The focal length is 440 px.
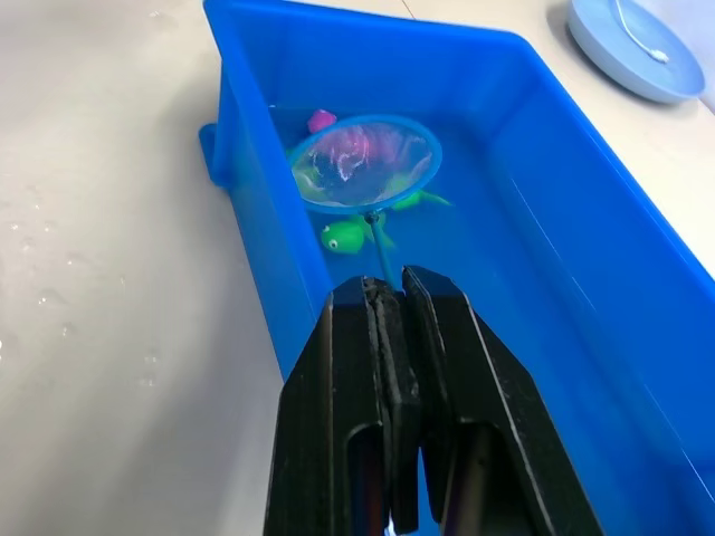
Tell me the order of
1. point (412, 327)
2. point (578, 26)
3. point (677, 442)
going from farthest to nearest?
point (578, 26)
point (677, 442)
point (412, 327)

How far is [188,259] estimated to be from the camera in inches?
8.38

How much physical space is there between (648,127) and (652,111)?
3.9 cm

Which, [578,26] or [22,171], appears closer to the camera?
[22,171]

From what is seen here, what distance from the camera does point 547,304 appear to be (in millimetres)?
261

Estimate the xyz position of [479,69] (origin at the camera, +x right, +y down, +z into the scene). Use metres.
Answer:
(0.076, -0.121, 0.266)

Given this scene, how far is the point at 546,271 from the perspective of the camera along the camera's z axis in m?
0.269

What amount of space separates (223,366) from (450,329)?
0.150 m

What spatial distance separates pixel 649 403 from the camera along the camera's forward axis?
0.770ft

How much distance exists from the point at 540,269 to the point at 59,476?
0.260 m

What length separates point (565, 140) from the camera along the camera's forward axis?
0.254 m

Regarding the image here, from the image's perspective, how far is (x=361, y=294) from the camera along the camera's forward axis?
7.7 cm

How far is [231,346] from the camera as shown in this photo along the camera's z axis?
7.82 inches

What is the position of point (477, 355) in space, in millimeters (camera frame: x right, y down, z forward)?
(18, 13, 64)

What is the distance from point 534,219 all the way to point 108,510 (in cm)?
26.3

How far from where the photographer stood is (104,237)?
206 mm

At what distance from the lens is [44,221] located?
201 mm

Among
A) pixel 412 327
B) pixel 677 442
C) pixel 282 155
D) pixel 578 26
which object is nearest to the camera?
pixel 412 327

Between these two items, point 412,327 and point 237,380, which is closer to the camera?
point 412,327

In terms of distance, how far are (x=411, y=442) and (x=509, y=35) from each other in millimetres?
268

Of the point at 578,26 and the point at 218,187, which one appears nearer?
the point at 218,187

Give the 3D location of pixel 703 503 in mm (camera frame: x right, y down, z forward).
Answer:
(176, 120, 218)

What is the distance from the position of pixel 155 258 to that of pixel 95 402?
0.069 metres
